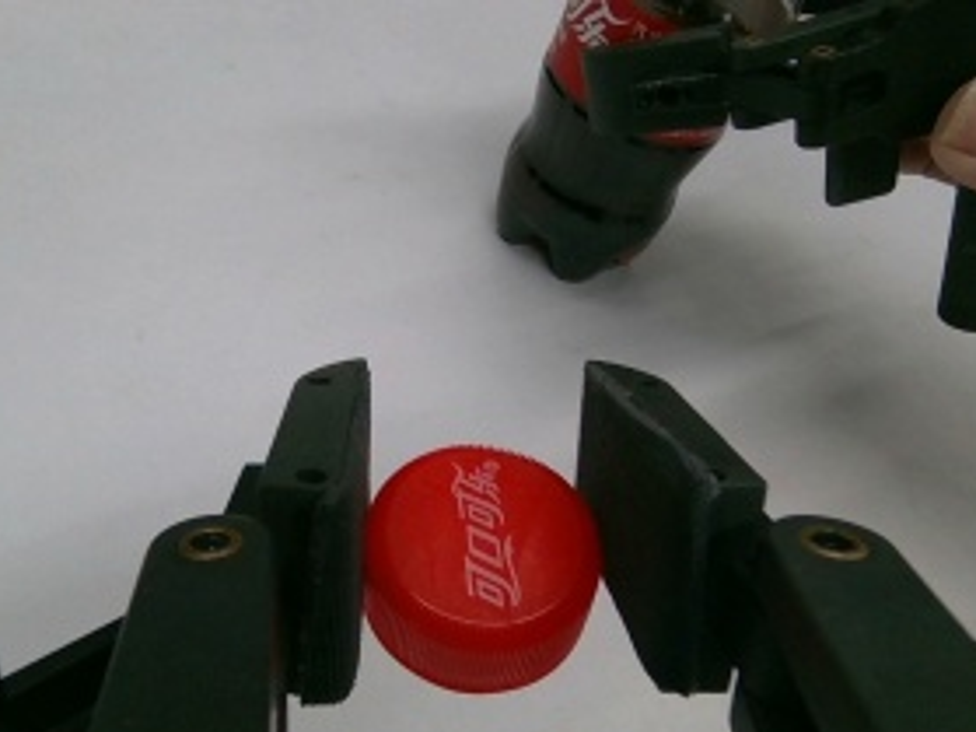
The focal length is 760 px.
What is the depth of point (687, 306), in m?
0.286
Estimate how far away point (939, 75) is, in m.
0.181
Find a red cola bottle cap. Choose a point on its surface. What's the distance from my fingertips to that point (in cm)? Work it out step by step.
Where the fingertips would meet: at (491, 434), depth ≈ 11.2 cm
Red cola bottle cap: at (481, 572), depth ≈ 9.2 cm
Forward = object depth - fingertip depth = 9.2 - 11.2 = -2.0 cm
Right of the fingertips ≈ -0.3 cm
Down from the fingertips ≈ 1.6 cm
Straight-line distance = √(forward² + right² + down²) = √((-2.0)² + (-0.3)² + 1.6²) = 2.6 cm
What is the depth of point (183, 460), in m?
0.206
